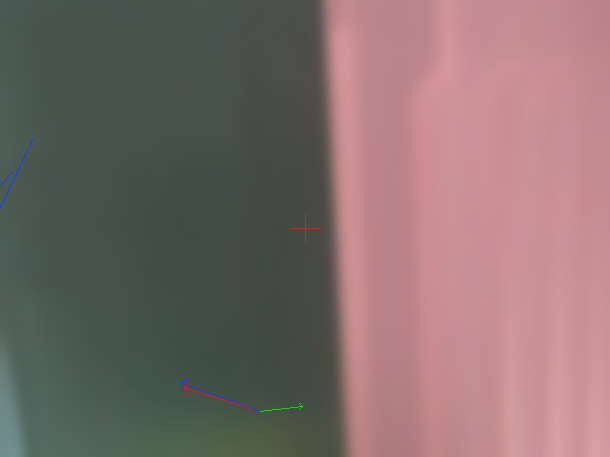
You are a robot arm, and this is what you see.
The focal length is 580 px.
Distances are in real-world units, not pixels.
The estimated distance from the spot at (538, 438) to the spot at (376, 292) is 4 cm.
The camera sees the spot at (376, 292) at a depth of 10 cm.
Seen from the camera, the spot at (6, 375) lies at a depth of 11 cm.
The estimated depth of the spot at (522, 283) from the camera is 10 cm.
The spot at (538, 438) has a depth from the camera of 11 cm.
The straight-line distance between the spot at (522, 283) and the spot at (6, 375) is 9 cm.
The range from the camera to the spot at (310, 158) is 11 cm.
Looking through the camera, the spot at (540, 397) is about 11 cm away.
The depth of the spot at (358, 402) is 11 cm.
